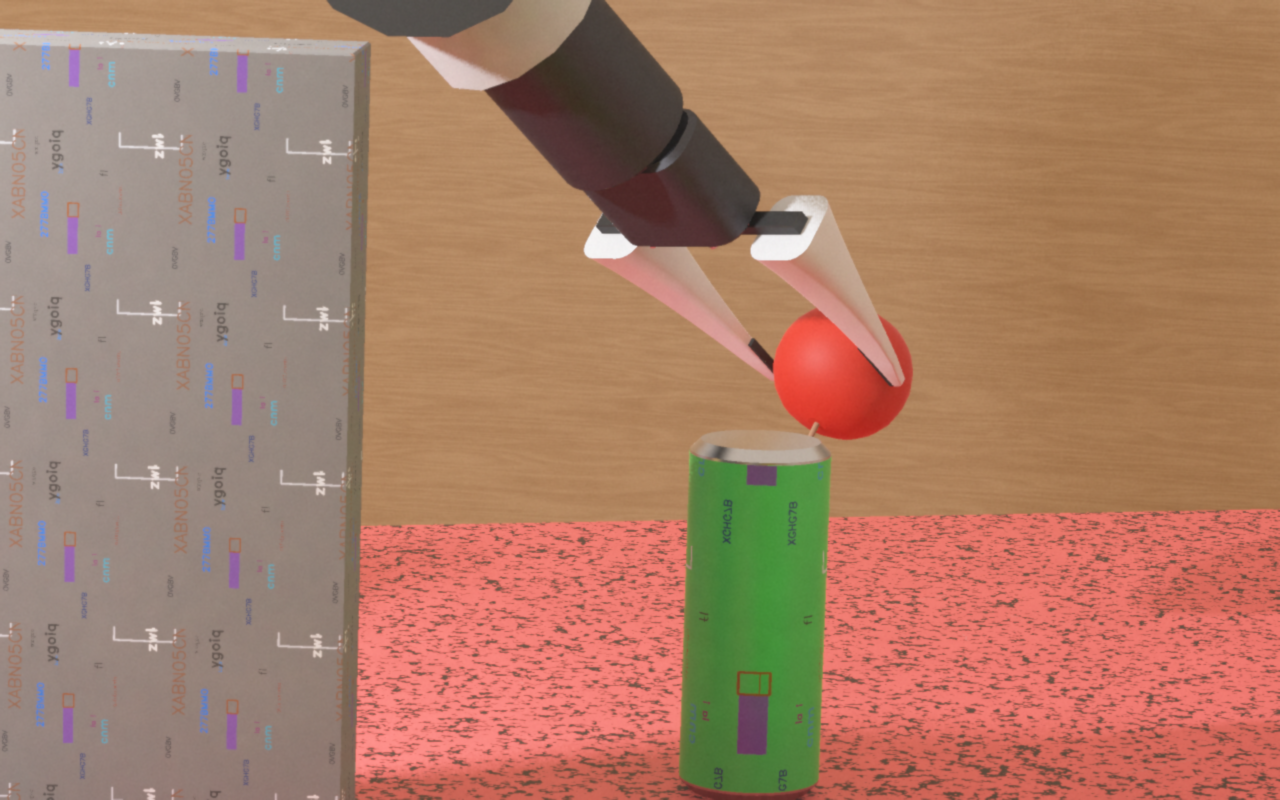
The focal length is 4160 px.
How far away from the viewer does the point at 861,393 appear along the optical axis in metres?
1.757

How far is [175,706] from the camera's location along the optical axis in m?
1.391

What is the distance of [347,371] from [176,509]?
0.074 meters

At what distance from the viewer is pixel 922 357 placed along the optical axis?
13.089ft

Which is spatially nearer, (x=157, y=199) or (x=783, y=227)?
(x=157, y=199)

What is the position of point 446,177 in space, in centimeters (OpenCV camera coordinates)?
(-18.7, -21.5, 402.4)

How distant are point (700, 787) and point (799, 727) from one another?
0.143 feet

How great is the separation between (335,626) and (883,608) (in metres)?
0.566

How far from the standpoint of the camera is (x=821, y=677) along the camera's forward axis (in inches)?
61.55

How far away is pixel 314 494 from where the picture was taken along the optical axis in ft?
4.520

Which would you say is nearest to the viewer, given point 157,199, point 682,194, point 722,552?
point 157,199

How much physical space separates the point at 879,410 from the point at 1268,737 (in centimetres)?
21.8

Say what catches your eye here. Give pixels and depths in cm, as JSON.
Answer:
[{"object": "can", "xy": [754, 614], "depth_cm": 153.9}]

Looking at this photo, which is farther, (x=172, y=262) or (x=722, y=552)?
(x=722, y=552)

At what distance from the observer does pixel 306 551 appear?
138.1cm

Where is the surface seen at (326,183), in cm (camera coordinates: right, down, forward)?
(-10.3, -7.1, 136.1)

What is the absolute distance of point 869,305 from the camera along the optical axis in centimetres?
171.6

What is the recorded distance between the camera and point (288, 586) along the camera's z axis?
1383mm
